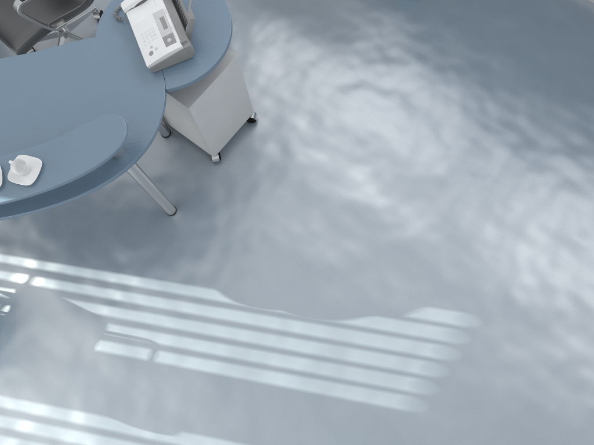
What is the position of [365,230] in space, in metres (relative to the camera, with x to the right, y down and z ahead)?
(0.37, 0.04, 2.76)

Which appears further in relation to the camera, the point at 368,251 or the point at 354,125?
the point at 354,125

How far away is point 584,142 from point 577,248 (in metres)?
0.62

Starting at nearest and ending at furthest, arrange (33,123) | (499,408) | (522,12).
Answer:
1. (33,123)
2. (499,408)
3. (522,12)

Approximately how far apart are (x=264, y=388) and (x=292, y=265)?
64 centimetres

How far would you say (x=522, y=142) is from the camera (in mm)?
2852

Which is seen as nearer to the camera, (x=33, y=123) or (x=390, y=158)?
(x=33, y=123)

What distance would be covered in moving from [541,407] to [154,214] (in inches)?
86.9

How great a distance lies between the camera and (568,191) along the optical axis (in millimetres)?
2752

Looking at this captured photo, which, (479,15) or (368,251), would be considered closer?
(368,251)

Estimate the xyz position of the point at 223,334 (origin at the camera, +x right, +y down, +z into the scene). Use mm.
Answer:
(-380, 577, 2643)

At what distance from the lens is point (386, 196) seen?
2811mm

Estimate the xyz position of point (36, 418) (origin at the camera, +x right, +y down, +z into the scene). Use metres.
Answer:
(-1.30, 0.98, 2.58)

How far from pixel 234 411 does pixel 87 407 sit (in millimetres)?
744

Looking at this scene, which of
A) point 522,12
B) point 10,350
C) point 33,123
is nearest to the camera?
point 33,123

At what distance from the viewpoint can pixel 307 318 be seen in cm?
264

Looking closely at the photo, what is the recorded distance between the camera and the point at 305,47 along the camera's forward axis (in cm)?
313

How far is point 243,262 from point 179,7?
128cm

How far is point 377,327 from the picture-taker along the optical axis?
2.60 meters

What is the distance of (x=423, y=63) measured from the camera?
3.04 meters

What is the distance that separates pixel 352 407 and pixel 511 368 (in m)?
0.80

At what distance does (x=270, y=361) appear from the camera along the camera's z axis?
2.59 m

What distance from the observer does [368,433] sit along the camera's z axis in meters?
2.46
